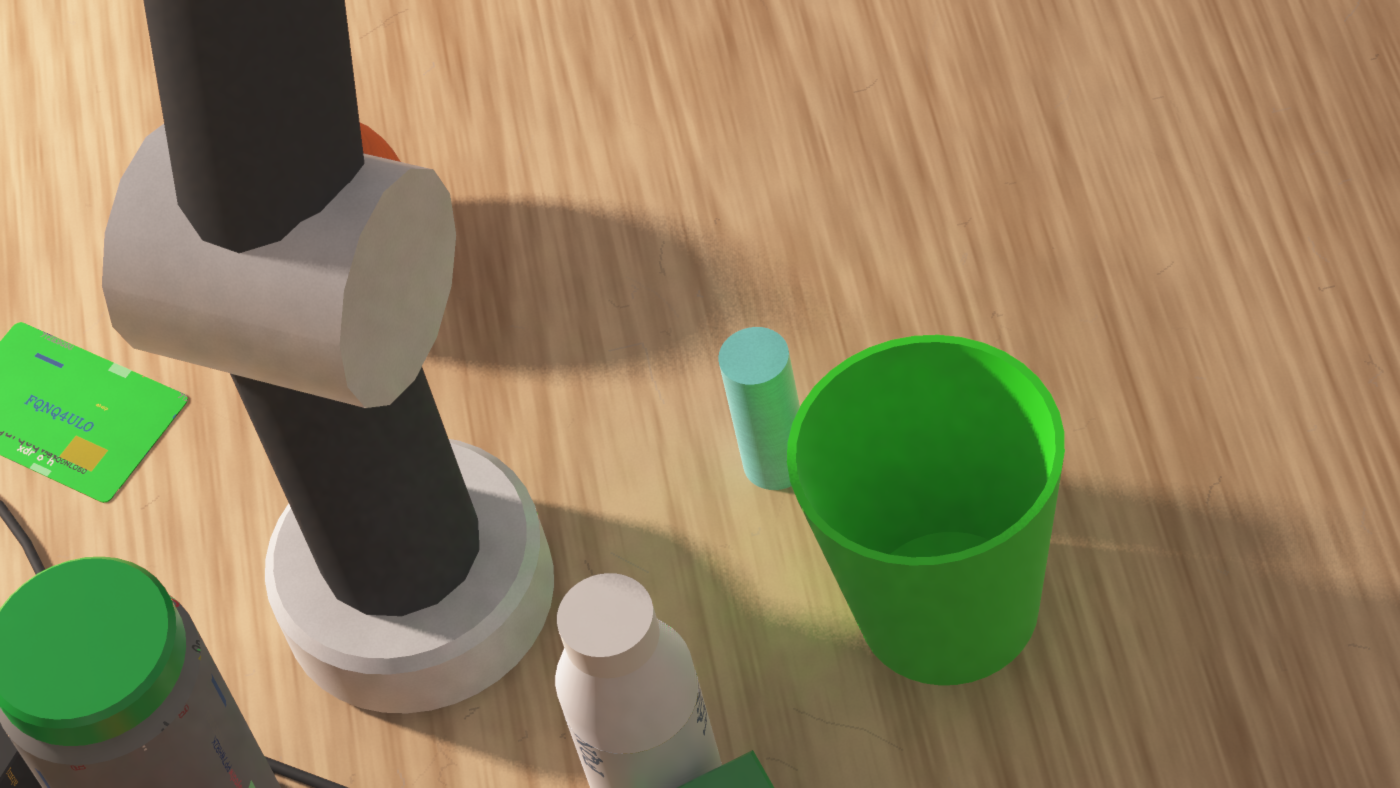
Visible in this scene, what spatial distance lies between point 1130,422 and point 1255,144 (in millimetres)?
135

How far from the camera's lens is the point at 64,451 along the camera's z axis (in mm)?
1169

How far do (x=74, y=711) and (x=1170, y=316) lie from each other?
1.415 feet

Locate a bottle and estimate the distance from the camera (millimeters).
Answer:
[630, 689], 959 millimeters

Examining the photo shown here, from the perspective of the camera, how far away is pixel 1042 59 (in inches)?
47.76

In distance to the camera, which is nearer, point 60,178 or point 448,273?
point 448,273

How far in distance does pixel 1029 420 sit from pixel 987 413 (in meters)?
0.02

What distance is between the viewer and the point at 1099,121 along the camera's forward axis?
1191 millimetres

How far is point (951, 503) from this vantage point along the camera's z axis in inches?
42.41

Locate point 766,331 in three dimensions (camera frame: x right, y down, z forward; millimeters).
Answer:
(23, -22, 1073)

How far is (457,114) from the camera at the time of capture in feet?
4.07

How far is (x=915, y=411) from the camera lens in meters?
1.04

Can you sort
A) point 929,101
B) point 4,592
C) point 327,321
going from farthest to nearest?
point 929,101
point 4,592
point 327,321

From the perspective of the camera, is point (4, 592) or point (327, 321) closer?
point (327, 321)

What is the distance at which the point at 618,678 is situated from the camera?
3.137ft

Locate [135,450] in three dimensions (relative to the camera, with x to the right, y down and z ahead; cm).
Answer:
(-21.2, 2.1, 116.4)

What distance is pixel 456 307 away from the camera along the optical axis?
1.18 metres

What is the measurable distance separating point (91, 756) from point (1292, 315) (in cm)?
46.2

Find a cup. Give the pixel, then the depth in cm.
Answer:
(933, 489), 107.2 cm
